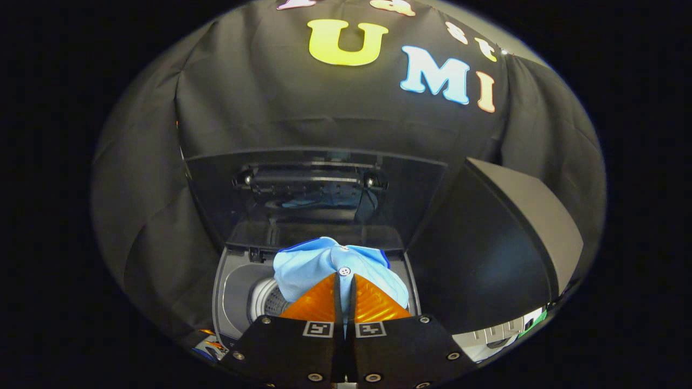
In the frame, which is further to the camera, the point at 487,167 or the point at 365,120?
the point at 365,120

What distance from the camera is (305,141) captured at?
656mm

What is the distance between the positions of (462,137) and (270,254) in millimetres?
980

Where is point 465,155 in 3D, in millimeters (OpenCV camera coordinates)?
(649, -252, 794)

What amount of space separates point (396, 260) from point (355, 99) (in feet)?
2.125

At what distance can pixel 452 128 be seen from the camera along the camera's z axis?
699 mm

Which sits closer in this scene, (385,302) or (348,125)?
(385,302)

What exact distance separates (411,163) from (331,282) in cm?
18.9

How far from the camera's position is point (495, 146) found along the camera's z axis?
2.502ft

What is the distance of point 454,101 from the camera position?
60.8cm

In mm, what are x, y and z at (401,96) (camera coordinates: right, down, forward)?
(227, -475, 613)

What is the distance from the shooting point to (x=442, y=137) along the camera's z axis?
72.7 centimetres

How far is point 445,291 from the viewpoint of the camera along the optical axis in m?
0.240

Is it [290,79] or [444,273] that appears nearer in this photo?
[444,273]

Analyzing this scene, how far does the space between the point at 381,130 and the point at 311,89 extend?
0.344 m

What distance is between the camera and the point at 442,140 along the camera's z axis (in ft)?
2.422

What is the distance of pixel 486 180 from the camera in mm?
206

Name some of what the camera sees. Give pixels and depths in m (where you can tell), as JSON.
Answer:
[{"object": "washing machine", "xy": [232, 292], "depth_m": 0.226}, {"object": "light blue shirt", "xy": [319, 265]}, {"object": "button", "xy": [344, 271], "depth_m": 0.130}]
